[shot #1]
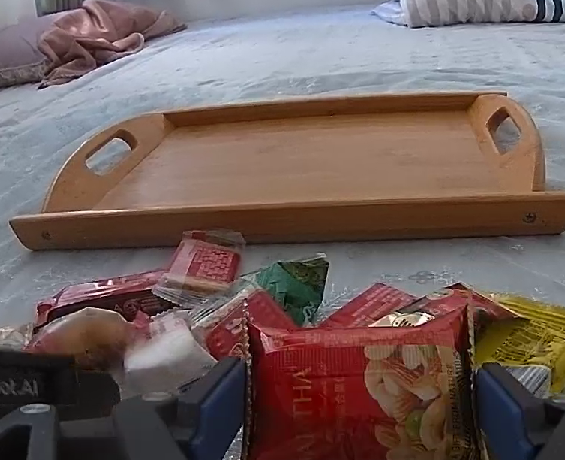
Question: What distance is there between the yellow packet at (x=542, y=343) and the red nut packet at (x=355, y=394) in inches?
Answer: 4.1

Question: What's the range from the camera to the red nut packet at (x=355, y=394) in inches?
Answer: 5.2

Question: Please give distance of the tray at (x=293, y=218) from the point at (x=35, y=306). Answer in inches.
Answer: 6.5

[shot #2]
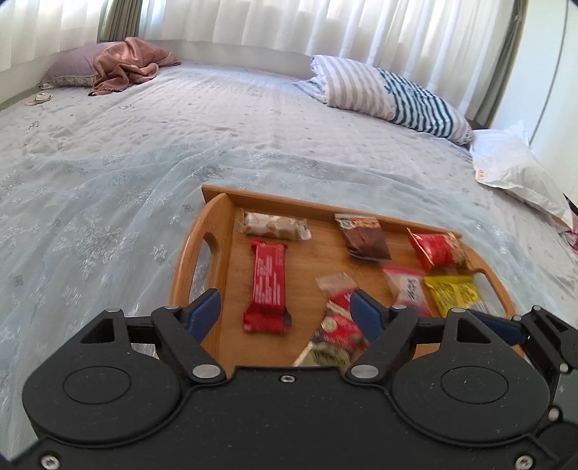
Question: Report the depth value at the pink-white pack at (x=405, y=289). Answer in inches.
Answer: 9.1

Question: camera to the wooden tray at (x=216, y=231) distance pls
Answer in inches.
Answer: 9.6

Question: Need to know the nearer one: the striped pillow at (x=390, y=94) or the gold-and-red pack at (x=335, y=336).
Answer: gold-and-red pack

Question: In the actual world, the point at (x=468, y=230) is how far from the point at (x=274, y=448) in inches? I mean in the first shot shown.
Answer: 8.5

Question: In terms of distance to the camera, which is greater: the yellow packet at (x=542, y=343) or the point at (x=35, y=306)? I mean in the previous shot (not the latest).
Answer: point at (x=35, y=306)

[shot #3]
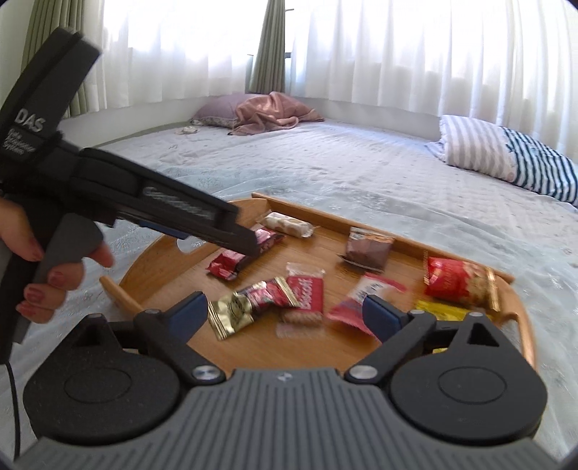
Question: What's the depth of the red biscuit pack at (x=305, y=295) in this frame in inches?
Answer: 9.0

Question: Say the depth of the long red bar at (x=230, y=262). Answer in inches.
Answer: 10.2

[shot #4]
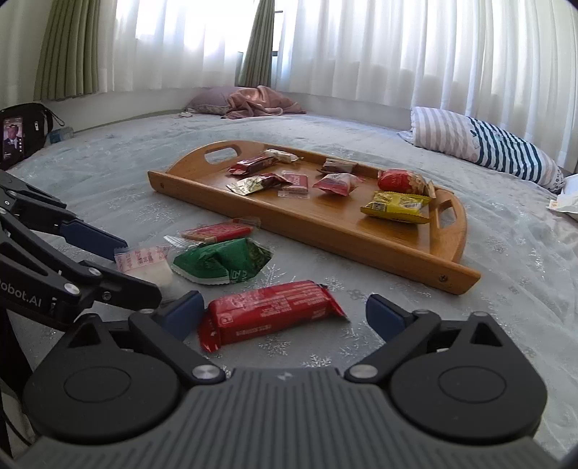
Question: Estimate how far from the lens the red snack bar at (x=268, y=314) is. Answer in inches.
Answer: 5.6

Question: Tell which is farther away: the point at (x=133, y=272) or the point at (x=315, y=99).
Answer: point at (x=315, y=99)

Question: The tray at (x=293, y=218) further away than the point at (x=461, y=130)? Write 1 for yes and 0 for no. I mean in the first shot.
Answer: 0

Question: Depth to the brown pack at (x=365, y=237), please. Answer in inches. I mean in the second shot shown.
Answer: 11.4

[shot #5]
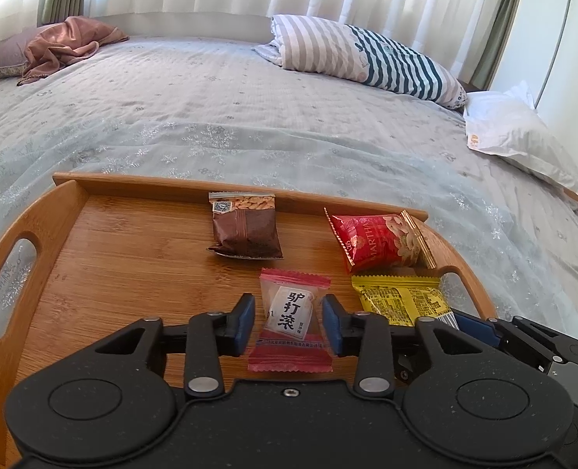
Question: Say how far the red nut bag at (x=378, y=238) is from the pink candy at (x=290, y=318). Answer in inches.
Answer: 3.9

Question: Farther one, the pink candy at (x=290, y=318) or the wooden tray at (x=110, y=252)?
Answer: wooden tray

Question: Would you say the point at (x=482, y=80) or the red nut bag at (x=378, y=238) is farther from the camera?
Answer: point at (x=482, y=80)

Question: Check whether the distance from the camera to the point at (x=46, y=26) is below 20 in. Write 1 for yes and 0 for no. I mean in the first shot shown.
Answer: 0

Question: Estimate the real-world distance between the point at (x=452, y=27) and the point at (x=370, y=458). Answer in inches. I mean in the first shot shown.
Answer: 47.9

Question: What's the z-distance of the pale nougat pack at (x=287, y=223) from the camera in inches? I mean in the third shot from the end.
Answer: 12.9

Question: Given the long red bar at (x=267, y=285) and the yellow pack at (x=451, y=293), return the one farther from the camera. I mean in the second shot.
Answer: yellow pack

